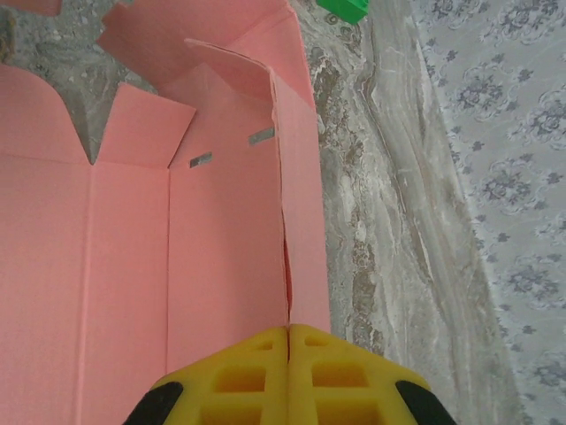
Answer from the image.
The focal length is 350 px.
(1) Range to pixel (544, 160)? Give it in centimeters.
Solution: 37.4 cm.
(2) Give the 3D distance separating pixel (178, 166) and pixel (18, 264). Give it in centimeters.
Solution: 8.3 cm.
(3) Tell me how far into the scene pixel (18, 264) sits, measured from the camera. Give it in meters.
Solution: 0.148 m.
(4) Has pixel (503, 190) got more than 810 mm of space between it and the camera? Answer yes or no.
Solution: No.
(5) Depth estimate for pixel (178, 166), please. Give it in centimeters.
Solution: 18.4 cm.
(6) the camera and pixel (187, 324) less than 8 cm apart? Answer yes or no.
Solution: No.
